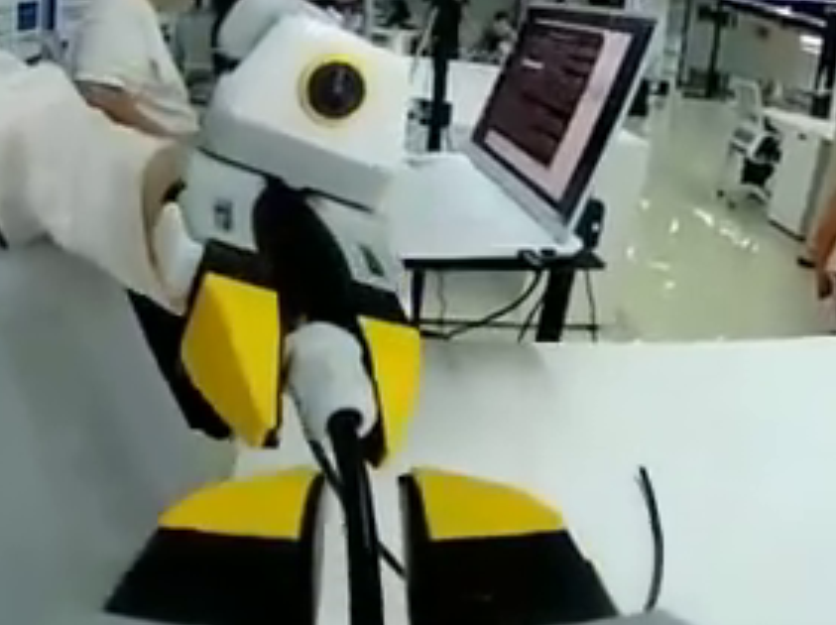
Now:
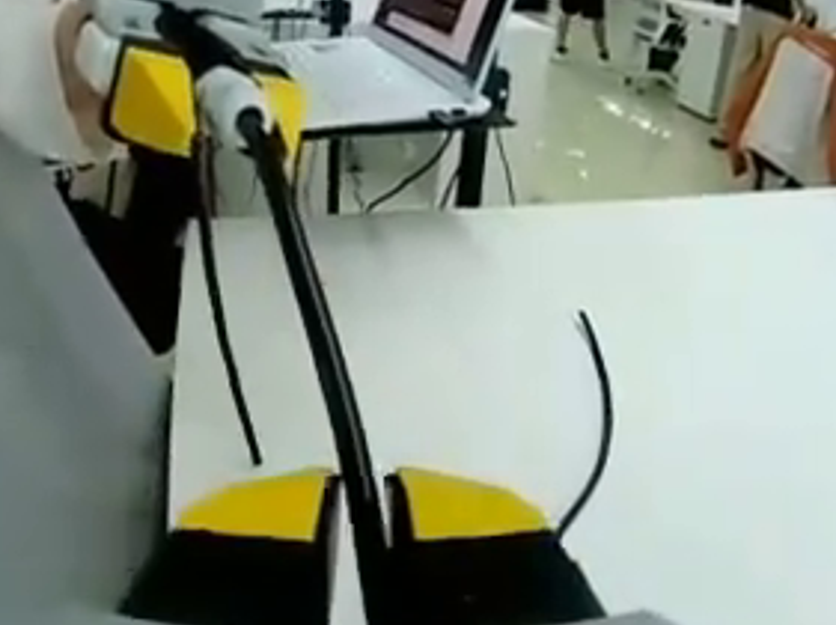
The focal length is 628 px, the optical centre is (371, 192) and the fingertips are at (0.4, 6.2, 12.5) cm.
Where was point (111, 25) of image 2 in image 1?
[198, 216]
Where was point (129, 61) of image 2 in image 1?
[206, 288]
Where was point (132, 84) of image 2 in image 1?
[205, 327]
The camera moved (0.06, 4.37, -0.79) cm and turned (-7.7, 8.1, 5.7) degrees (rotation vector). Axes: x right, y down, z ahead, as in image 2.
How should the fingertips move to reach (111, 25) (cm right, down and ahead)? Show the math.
Same point in image 1: (198, 216)
Lens distortion: too large to triangulate
Estimated depth ≈ 22.8 cm
Right of the camera ≈ -10.3 cm
Down from the camera ≈ -6.6 cm
From the fingertips = (right, down, depth) − fingertips = (-10.3, -6.6, 22.8) − (0.4, 6.2, 12.5) = (-10.7, -12.8, 10.3) cm
Between the fingers? no
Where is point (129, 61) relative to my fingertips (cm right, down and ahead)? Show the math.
Same point in image 1: (206, 288)
Lens distortion: too large to triangulate
Estimated depth ≈ 19.2 cm
Right of the camera ≈ -7.9 cm
Down from the camera ≈ -4.3 cm
From the fingertips = (right, down, depth) − fingertips = (-7.9, -4.3, 19.2) − (0.4, 6.2, 12.5) = (-8.3, -10.5, 6.7) cm
Between the fingers? no
